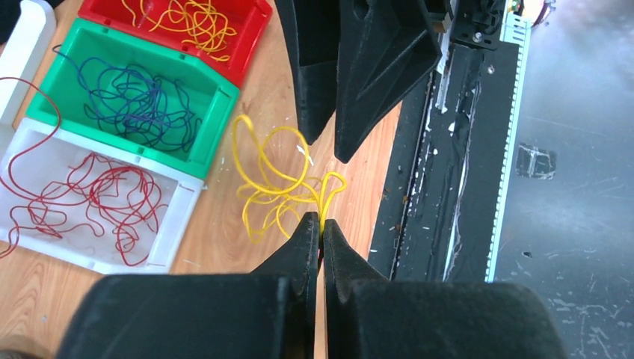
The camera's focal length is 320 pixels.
> what is distance between the surface at (1, 200) and the surface at (25, 298)
(in mm)
133
> Report the depth value at the surface at (399, 262). (in mm)
415
> From where this photo was taken, how far away is the surface at (223, 203)? (in mm)
408
> Next: the surface at (565, 192) or the surface at (25, 298), which is closer to the camera?
surface at (25, 298)
> Compute the depth of the surface at (1, 200) in camera coordinates. (in mm)
318
